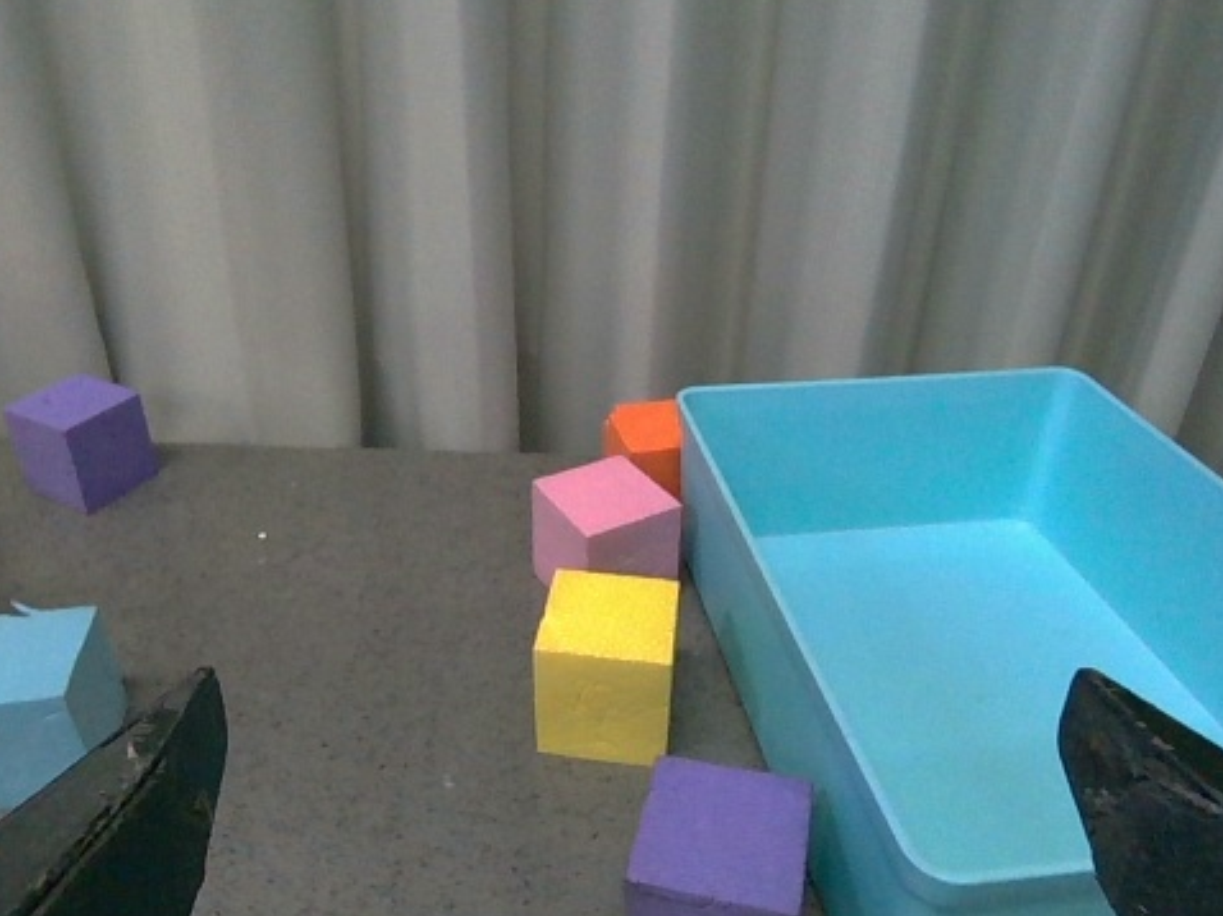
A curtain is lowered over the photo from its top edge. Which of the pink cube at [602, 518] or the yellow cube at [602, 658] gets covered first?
the pink cube
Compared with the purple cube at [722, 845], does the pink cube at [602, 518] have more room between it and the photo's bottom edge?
yes
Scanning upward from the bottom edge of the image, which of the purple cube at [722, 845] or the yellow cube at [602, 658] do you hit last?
the yellow cube
